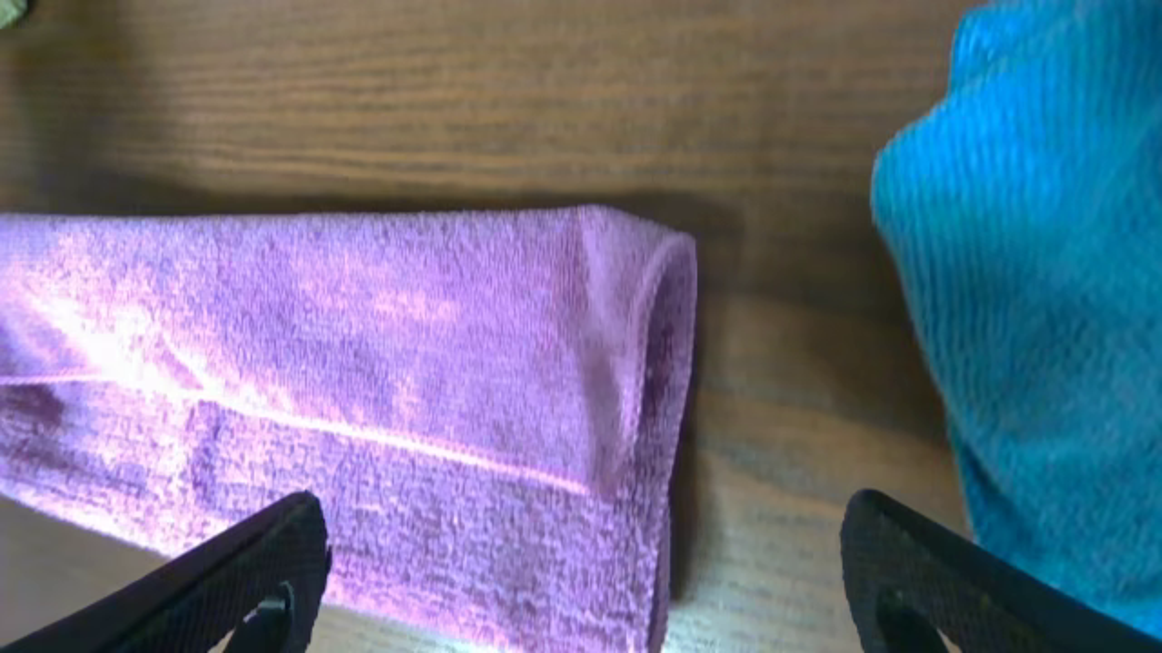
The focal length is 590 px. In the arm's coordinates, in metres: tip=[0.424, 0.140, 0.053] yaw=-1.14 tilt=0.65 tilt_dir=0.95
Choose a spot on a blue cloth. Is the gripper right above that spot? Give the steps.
Blue cloth: at (1019, 182)
Where the gripper would land: (648, 495)
Gap right in the image ≈ 0.071 m
Gap up in the image ≈ 0.059 m
Image right, in the arm's axes = (cos(yaw), sin(yaw)) = (cos(-1.14), sin(-1.14)) = (0.418, -0.909)
Image up, in the arm's axes = (-sin(yaw), cos(yaw)) = (0.909, 0.418)
Move = gap right · image right + gap up · image up = 0.071 · (0.418, -0.909) + 0.059 · (0.909, 0.418) = (0.083, -0.040) m
Target = tip + move = (0.424, 0.140) + (0.083, -0.040) = (0.507, 0.100) m
Distance to move = √(0.083² + (-0.040)²) = 0.092 m
Lined up (within 0.02 m)? 0.092 ≥ 0.02, so no
